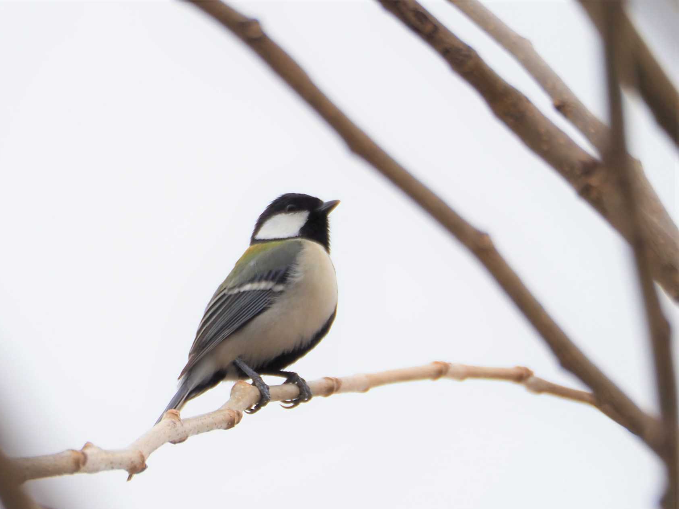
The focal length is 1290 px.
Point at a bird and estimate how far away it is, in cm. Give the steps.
Position in the image: (268, 304)
Opposite edges: (158, 421), (334, 199)
Size in the image = sqrt((334 - 158)^2 + (421 - 199)^2) = 283 px
Physical size ≈ 11.4 cm
Distance from the camera = focal length * physical size / size in the image = 1290 * 11.4 / 283 = 52.0 cm
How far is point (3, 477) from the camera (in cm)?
22.9
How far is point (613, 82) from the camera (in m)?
0.247
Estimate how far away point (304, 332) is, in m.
0.516
